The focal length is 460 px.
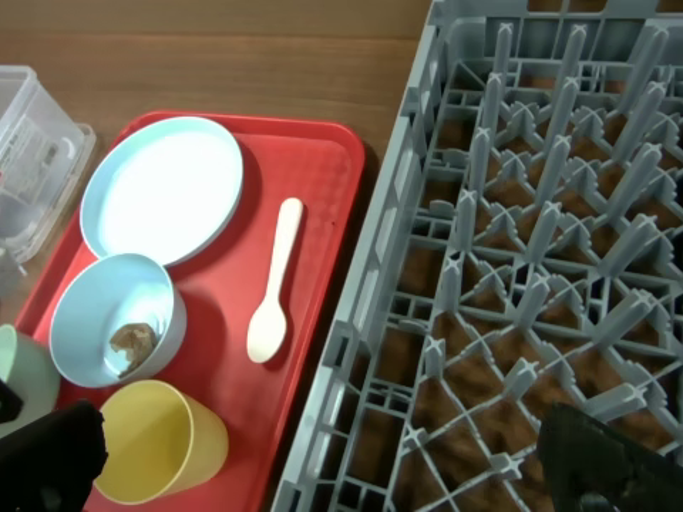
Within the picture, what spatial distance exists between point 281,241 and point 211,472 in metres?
0.20

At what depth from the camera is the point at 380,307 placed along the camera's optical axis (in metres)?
0.35

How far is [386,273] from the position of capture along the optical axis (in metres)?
0.35

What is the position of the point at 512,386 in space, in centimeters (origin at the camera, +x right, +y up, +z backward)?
(10.9, -8.3, -29.9)

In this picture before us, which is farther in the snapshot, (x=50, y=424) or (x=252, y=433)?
(x=252, y=433)

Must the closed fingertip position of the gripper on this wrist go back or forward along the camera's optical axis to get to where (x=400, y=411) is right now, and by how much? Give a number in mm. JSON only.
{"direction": "forward", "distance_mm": 245}

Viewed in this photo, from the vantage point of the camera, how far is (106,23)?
2.043ft

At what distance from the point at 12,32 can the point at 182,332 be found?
64.0cm

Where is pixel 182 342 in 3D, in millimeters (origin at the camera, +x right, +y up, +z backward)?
(-141, -77, -404)

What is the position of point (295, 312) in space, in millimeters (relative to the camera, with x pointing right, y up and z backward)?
(-40, -48, -392)

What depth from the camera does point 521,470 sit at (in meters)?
0.31

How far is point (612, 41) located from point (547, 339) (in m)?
0.27

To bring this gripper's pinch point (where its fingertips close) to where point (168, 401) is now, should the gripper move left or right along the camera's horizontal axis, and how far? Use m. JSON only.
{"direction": "left", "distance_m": 0.119}

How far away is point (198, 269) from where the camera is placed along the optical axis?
0.43 m

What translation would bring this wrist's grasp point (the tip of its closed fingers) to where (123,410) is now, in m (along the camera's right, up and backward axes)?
(-0.144, -0.071, -0.212)

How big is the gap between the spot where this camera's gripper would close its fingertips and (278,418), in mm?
277

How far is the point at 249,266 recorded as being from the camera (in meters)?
0.42

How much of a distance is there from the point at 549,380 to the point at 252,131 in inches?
14.34

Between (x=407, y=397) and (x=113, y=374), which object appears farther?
(x=113, y=374)

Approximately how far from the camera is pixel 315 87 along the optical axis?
50.8cm

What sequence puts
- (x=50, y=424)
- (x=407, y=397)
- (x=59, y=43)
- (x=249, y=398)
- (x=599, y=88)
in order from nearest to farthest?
1. (x=50, y=424)
2. (x=407, y=397)
3. (x=249, y=398)
4. (x=599, y=88)
5. (x=59, y=43)

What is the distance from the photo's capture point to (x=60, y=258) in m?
0.47

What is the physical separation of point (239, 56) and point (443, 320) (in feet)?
1.34

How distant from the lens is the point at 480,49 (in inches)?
17.33

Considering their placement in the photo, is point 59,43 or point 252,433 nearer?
point 252,433

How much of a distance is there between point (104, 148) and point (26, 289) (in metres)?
0.18

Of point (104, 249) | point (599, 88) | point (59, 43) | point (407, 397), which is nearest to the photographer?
point (407, 397)
